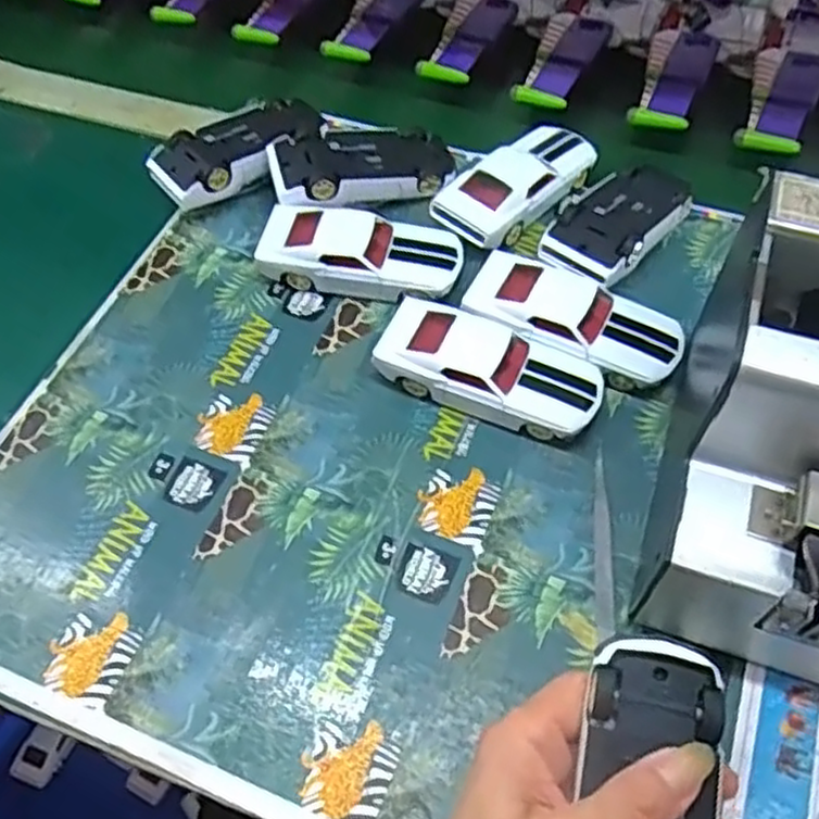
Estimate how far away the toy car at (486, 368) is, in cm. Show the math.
Opposite edges: (381, 333), (599, 408)
Physical span ≈ 13.4 cm
Span in pixels = √((599 - 381)² + (408 - 333)²) = 231 px
Focal length ≈ 780 px
Distance = focal length × physical span / span in pixels = 780 × 13.4 / 231 = 45.2 cm
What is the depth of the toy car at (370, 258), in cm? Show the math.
Opposite edges: (258, 241), (461, 270)
Physical span ≈ 13.3 cm
Span in pixels = √((461 - 258)² + (270 - 241)²) = 205 px
Distance = focal length × physical span / span in pixels = 780 × 13.3 / 205 = 50.6 cm
